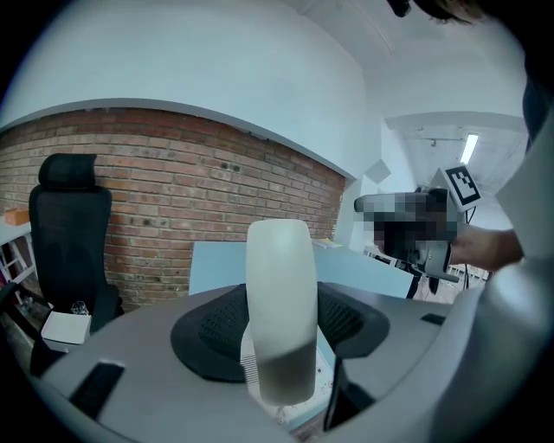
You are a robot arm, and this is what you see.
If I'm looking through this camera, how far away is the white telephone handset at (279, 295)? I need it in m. The white telephone handset at (279, 295) sits about 0.074m away.
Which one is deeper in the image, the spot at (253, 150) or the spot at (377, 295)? Farther: the spot at (253, 150)
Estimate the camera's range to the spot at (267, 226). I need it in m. The camera is 0.093m from the spot at (267, 226).
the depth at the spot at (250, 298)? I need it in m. 0.080m from the camera.
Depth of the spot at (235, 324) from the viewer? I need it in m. It's 0.067m away.
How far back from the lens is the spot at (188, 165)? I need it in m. Roughly 0.571m.
